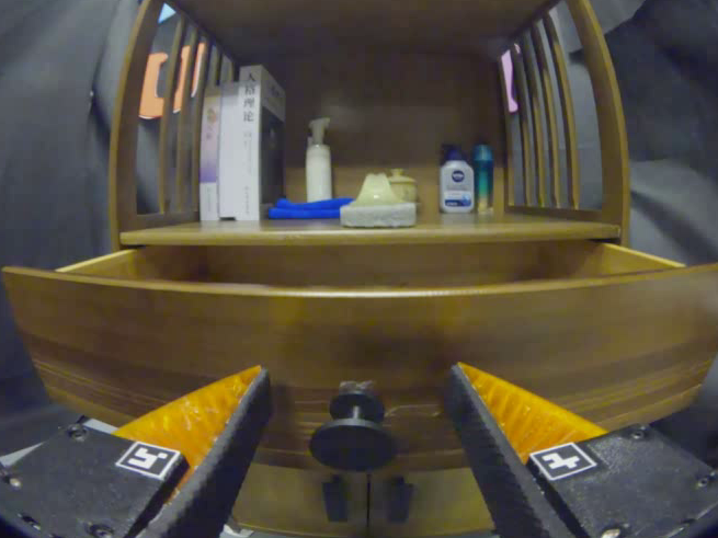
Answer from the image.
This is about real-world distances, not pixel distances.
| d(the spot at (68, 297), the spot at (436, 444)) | 23.1 cm |
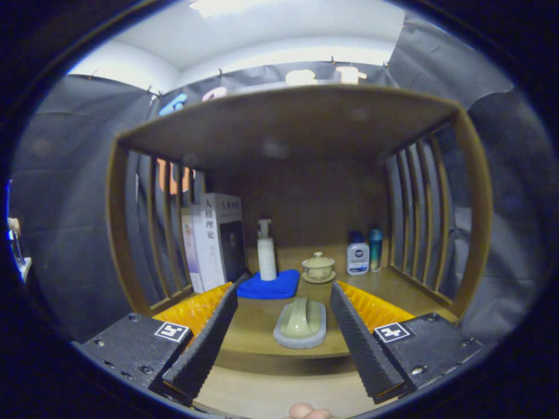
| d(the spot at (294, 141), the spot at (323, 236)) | 29.4 cm |
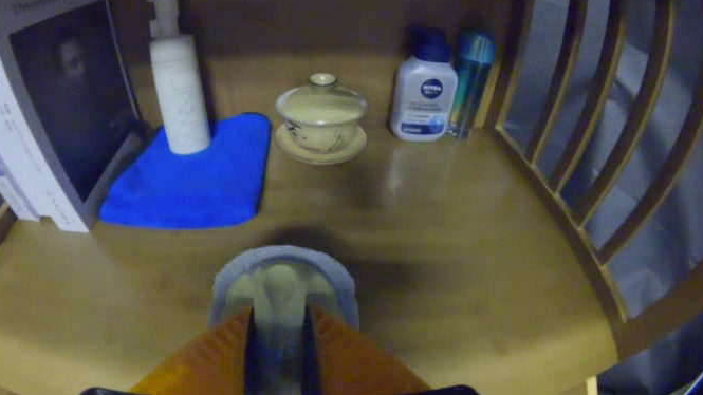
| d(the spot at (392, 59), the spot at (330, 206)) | 18.8 cm |
